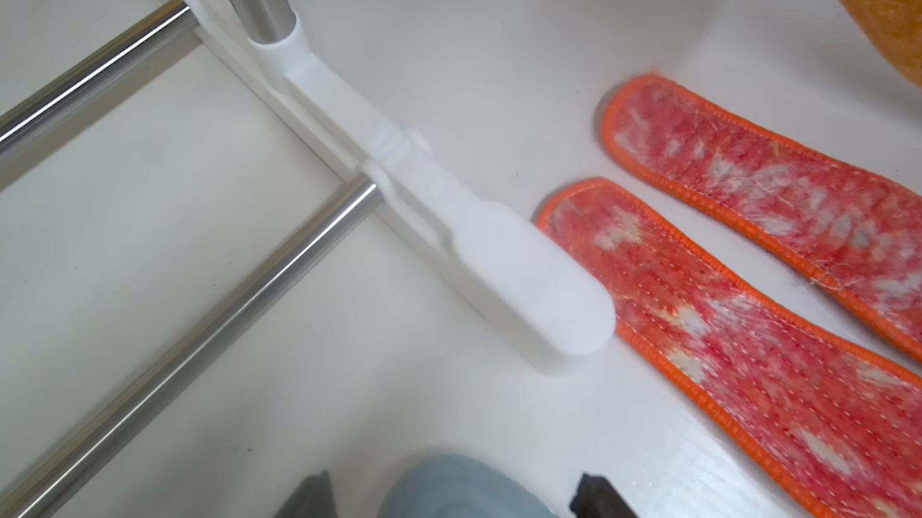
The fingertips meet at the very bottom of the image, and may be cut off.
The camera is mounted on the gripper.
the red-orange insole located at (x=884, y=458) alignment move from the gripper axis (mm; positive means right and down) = 174, 59
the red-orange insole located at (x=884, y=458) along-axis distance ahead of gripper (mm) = 57
